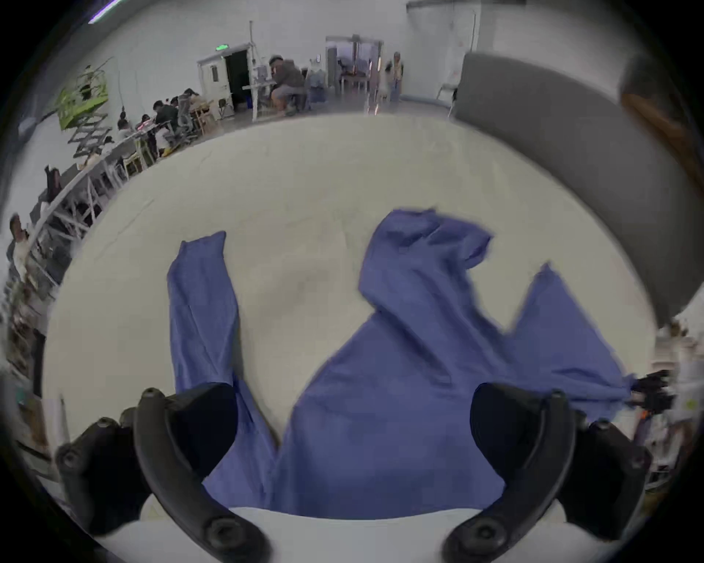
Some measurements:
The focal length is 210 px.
The spot at (222, 254) vs the spot at (289, 197), which is nearer the lens?
Between the spot at (222, 254) and the spot at (289, 197), the one closer to the camera is the spot at (222, 254).

How far is the spot at (422, 160) from where the picture was taken?
The distance between the lens and the spot at (422, 160) is 451 mm.

Which has more distance from the camera: the spot at (376, 231) or the spot at (420, 119)?
When the spot at (420, 119) and the spot at (376, 231) are compared by camera distance, the farther is the spot at (420, 119).

Does the spot at (281, 252) lie farther from the camera than the spot at (253, 207)? (yes/no)
no

